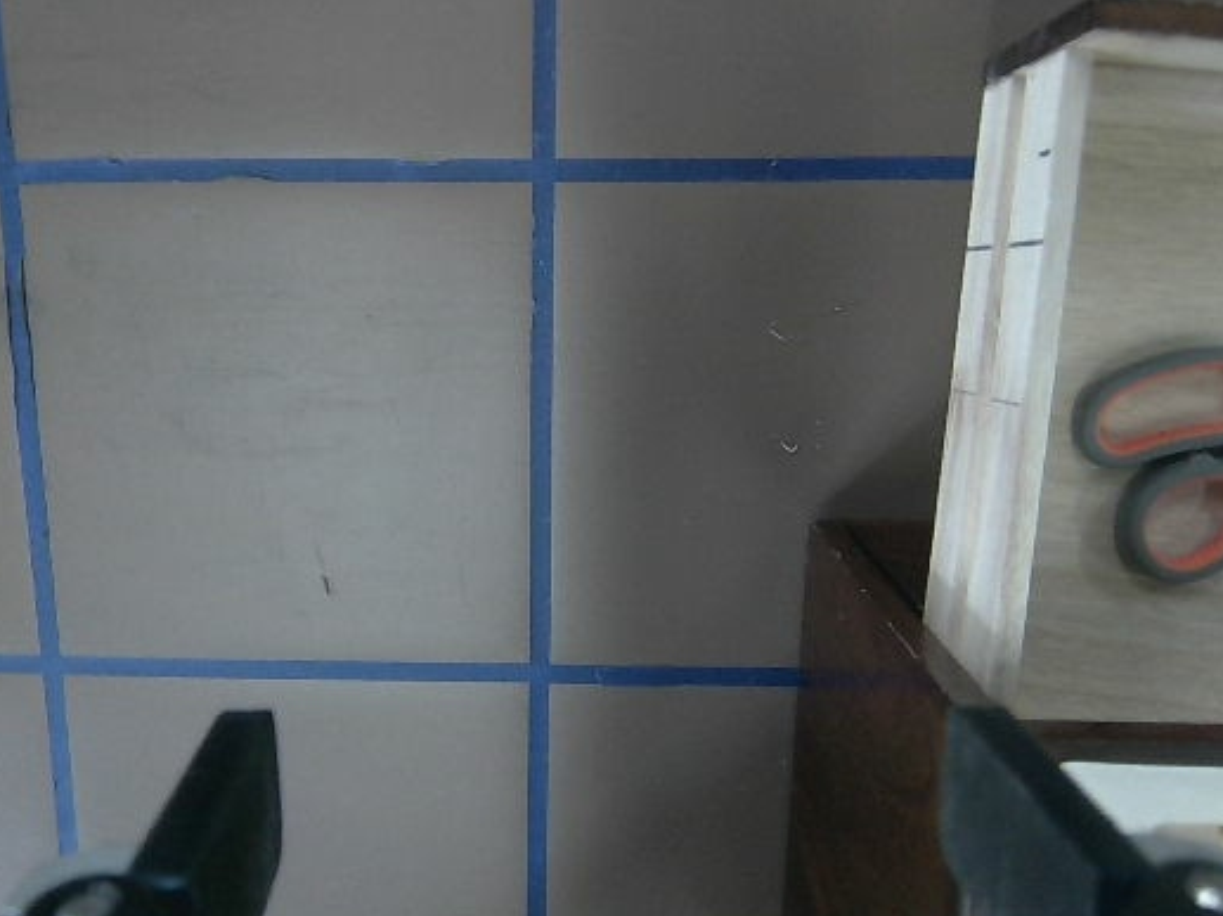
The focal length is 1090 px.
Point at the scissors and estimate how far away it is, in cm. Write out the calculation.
Location: (1183, 417)
Edges: (1170, 353), (1170, 583)
Span in the image = 583 − 353 = 230 px
True span ≈ 7.6 cm
Depth = focal length × true span ÷ span in the image = 1090 × 7.6 ÷ 230 = 36.0 cm
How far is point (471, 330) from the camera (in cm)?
49.3
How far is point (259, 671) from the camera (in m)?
0.53
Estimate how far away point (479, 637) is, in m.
0.52
